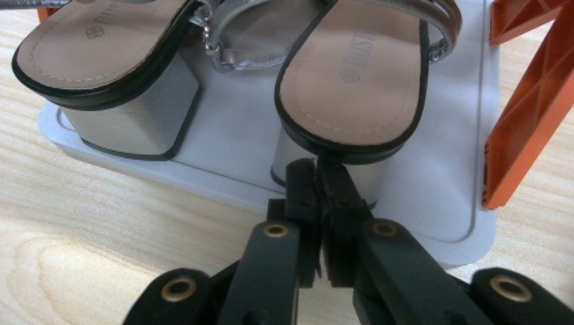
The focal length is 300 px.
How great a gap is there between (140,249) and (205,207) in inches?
1.41

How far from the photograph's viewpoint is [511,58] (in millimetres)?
184

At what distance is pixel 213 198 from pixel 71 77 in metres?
0.08

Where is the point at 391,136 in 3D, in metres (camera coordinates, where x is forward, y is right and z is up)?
(0.081, 0.029, 0.007)

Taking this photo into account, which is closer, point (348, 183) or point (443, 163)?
point (348, 183)

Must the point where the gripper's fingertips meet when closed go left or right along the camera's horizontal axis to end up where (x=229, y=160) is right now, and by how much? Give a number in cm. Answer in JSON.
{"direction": "left", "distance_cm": 3.7}

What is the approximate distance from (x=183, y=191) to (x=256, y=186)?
0.04 m

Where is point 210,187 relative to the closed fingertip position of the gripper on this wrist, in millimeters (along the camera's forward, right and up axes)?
(29, -45, -6)

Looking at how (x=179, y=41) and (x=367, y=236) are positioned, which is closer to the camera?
(x=367, y=236)

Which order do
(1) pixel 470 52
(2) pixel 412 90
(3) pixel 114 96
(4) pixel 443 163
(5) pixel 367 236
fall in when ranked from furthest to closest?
(1) pixel 470 52 → (4) pixel 443 163 → (3) pixel 114 96 → (2) pixel 412 90 → (5) pixel 367 236

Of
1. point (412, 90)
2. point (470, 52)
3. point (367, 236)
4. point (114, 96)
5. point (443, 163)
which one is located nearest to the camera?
point (367, 236)

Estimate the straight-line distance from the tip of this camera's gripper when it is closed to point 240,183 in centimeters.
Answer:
4.2

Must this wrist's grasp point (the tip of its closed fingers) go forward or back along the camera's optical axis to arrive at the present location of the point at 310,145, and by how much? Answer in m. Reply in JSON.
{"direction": "back", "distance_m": 0.028}

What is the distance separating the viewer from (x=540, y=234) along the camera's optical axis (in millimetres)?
139

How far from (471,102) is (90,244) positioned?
0.692 ft

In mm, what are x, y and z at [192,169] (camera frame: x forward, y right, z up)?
(145, -46, -4)

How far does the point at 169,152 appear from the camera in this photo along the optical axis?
14.6cm

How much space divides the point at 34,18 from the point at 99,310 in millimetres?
212

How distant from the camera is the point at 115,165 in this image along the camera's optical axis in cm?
15.6

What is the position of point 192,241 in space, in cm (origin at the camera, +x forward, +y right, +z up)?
(14.1, -4.5, -3.8)

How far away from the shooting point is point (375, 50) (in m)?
0.10

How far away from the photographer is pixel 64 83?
108 mm

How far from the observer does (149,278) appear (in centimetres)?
13.5

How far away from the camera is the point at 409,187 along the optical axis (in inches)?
5.42

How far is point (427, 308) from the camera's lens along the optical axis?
0.156 ft

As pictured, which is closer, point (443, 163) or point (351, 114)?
point (351, 114)

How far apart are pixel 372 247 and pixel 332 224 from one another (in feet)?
0.04
